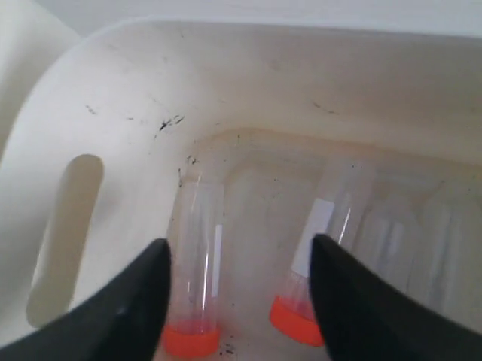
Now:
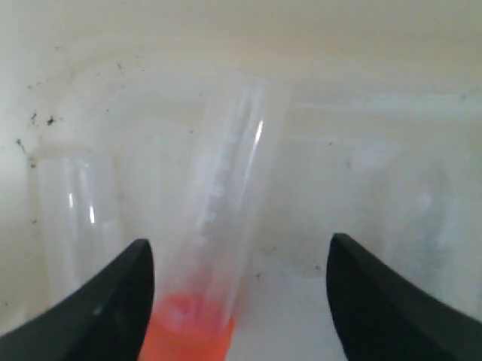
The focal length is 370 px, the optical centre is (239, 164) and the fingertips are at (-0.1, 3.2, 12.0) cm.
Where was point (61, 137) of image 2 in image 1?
[196, 172]
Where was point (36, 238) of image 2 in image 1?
[172, 230]
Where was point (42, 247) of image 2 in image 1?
[174, 236]
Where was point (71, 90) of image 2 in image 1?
[209, 146]
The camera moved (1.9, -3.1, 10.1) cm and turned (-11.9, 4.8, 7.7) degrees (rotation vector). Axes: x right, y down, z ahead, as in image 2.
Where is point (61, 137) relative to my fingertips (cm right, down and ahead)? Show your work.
Match in image 1: (196, 172)
Lens distortion: small
Corrected for the turn = (196, 172) rotated by (11.9, -4.8, -7.7) degrees = (159, 102)
Disparity in x = 159 - 61 = 98 px
Pixels from centre = 159 - 239 = -80 px
Depth = (focal length × move right - pixels from centre × move ahead) / disparity = (370 × 1.9 - (-80) × 10.1) / 98 = (703 - (-808)) / 98 = 1511 / 98 = 15.4 cm
Right of the camera = (x - centre x) × depth / focal length = (61 - 239) × 15.4 / 370 = -7.4 cm
Down from the camera = (y - centre y) × depth / focal length = (137 - 164) × 15.4 / 370 = -1.1 cm
Offset = (right, down, depth) - fingertips = (-7.4, -1.1, 15.4) - (-0.1, 3.2, 12.0) = (-7.3, -4.3, 3.4) cm
Between the fingers? no
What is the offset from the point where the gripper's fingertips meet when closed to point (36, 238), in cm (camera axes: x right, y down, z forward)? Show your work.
Match in image 1: (172, 230)
Lens distortion: small
Corrected for the turn = (172, 230) rotated by (11.9, -4.8, -7.7) degrees = (145, 164)
Disparity in x = 145 - 36 = 109 px
Pixels from centre = 145 - 239 = -94 px
Depth = (focal length × move right - pixels from centre × move ahead) / disparity = (370 × 1.9 - (-94) × 10.1) / 109 = (703 - (-949.4)) / 109 = 1652.4 / 109 = 15.2 cm
Right of the camera = (x - centre x) × depth / focal length = (36 - 239) × 15.2 / 370 = -8.3 cm
Down from the camera = (y - centre y) × depth / focal length = (238 - 164) × 15.2 / 370 = 3.0 cm
Offset = (right, down, depth) - fingertips = (-8.3, 3.0, 15.2) - (-0.1, 3.2, 12.0) = (-8.2, -0.2, 3.2) cm
Between the fingers? no
